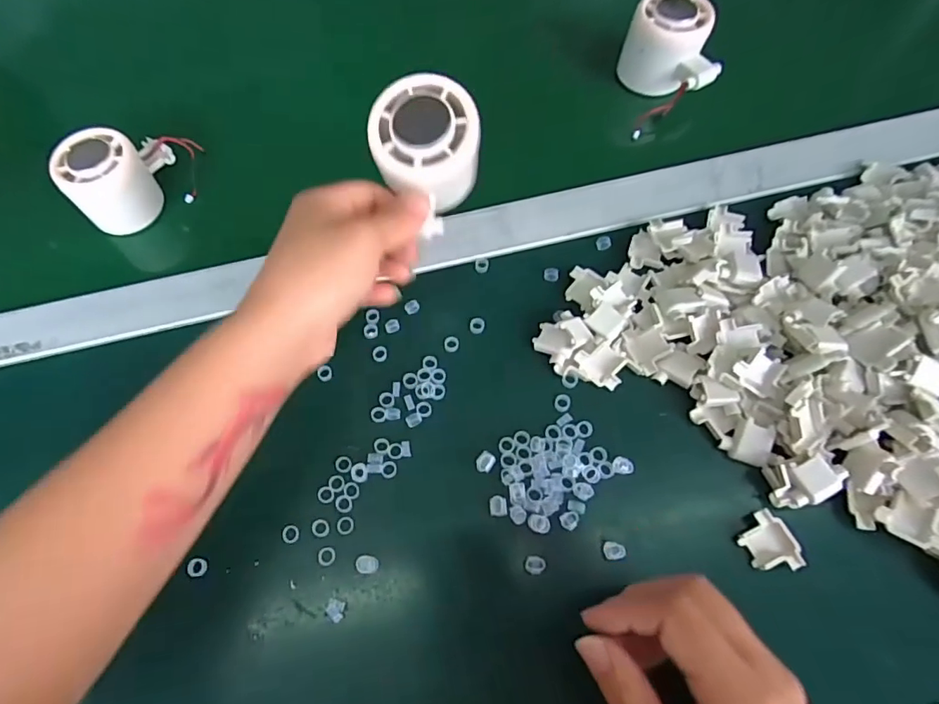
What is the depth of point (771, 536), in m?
0.28
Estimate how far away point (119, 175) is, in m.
0.36
